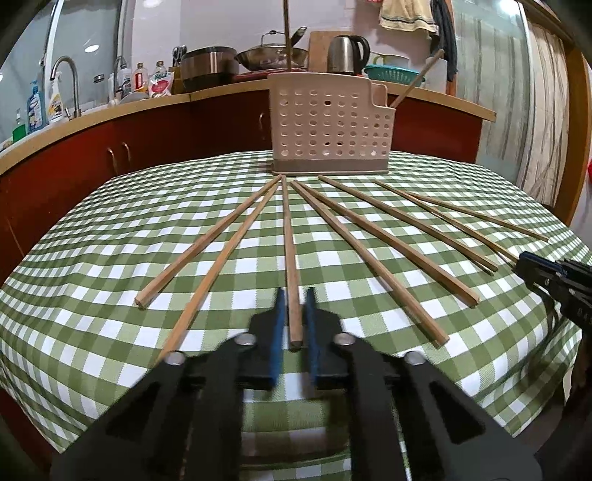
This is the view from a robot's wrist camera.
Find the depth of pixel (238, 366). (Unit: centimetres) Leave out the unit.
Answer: 6.2
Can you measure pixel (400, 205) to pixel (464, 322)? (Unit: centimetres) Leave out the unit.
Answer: 15.8
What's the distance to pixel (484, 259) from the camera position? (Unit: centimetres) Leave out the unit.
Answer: 14.5
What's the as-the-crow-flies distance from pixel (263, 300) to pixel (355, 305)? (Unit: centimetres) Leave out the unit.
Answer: 5.5
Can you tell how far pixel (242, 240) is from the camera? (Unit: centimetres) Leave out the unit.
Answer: 18.3
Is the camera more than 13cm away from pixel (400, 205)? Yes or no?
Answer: Yes.
